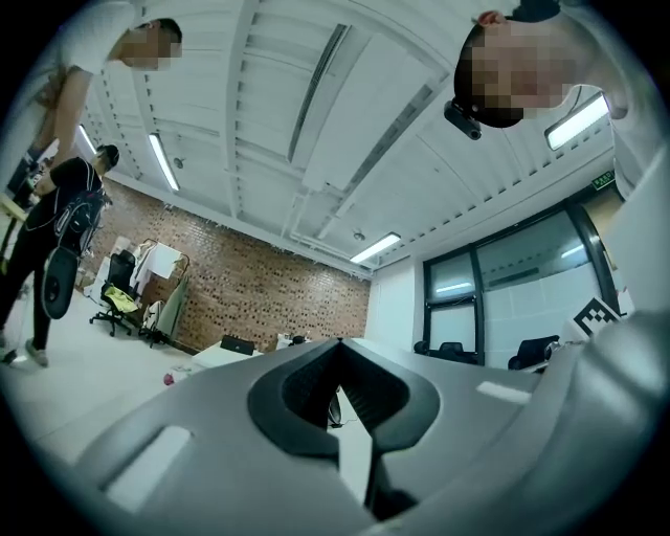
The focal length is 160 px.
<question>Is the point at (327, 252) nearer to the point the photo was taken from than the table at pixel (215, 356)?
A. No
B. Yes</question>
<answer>A</answer>
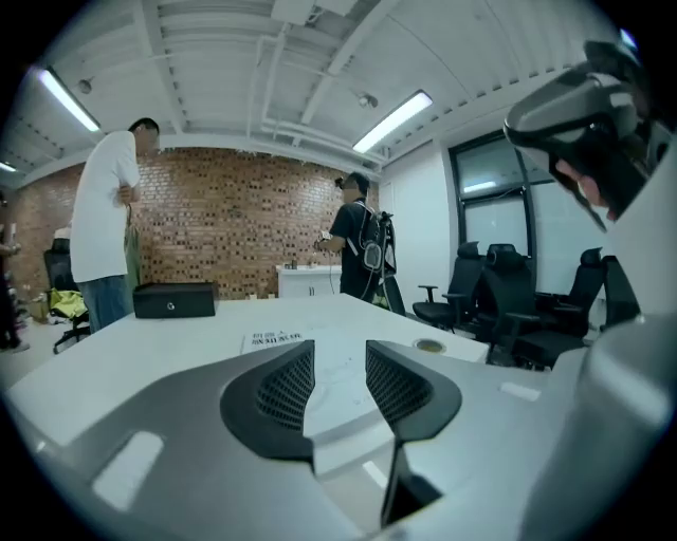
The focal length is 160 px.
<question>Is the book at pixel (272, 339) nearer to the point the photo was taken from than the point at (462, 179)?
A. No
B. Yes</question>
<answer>B</answer>
